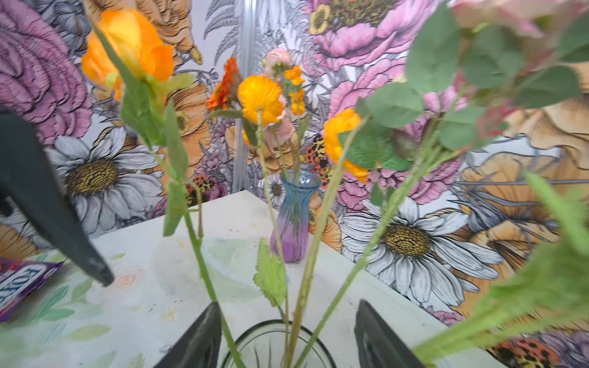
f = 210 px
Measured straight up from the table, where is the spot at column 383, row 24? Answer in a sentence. It's 540 millimetres up.
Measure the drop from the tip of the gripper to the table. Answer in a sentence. The drop is 321 millimetres.
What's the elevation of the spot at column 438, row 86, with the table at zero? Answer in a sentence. It's 422 millimetres up.
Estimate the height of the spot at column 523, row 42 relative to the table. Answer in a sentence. It's 452 millimetres up.
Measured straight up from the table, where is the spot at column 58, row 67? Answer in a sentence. Its height is 356 millimetres.
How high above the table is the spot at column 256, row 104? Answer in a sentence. It's 377 millimetres up.
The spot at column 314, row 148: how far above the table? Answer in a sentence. Its height is 247 millimetres.
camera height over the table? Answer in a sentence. It's 409 millimetres up.
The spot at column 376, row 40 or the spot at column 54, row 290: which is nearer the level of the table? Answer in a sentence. The spot at column 54, row 290 is lower.
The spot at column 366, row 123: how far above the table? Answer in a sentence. It's 390 millimetres up.
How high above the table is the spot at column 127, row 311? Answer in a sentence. It's 0 millimetres up.
